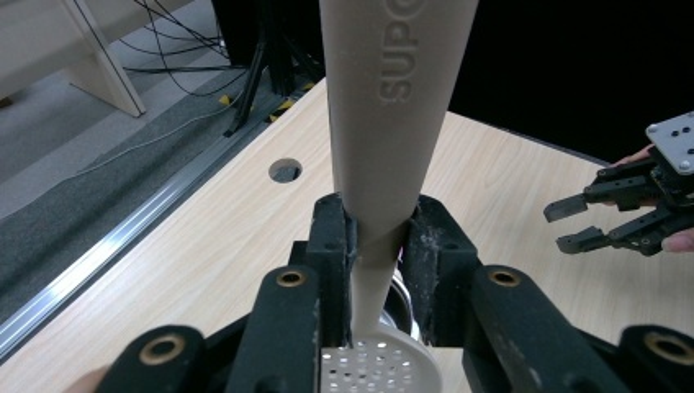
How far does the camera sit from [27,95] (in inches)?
67.68

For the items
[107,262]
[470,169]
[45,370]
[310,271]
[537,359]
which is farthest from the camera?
[107,262]

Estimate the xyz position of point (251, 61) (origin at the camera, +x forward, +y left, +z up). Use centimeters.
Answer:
(162.3, 43.9, 62.0)

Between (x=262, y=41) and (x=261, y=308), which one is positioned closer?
(x=261, y=308)

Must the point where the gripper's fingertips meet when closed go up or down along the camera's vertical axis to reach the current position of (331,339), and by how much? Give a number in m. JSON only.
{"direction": "down", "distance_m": 0.025}

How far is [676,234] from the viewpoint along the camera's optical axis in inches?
11.49

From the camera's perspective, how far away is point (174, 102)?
5.495 feet

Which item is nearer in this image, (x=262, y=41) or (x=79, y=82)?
(x=262, y=41)

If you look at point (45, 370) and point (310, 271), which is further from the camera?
point (45, 370)

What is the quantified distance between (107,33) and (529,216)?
162.0 centimetres

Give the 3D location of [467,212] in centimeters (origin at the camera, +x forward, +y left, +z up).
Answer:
(47.6, -16.1, -2.0)

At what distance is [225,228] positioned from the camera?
0.466 m

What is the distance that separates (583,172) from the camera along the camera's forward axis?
1.693 feet

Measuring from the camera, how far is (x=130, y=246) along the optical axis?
1.171m

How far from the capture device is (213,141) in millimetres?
1507

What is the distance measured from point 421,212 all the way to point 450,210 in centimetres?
40.4

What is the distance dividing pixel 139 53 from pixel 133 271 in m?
1.908

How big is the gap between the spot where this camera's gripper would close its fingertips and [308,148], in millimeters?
459

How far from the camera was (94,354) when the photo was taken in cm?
37.2

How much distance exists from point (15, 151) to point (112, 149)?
0.404m

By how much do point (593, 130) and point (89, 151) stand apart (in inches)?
71.71

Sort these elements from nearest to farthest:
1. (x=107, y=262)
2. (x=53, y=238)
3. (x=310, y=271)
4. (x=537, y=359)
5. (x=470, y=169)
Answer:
(x=537, y=359) < (x=310, y=271) < (x=470, y=169) < (x=107, y=262) < (x=53, y=238)

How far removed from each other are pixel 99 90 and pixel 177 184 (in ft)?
2.418

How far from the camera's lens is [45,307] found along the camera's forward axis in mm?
1020

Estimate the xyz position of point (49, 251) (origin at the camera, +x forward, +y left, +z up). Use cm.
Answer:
(118.6, 100.1, -18.3)

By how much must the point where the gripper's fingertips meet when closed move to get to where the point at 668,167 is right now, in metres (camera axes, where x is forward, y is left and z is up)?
(0.193, -0.270, 0.033)

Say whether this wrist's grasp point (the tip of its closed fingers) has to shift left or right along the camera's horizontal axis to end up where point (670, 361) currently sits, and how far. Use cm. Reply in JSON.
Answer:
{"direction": "right", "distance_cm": 3.8}
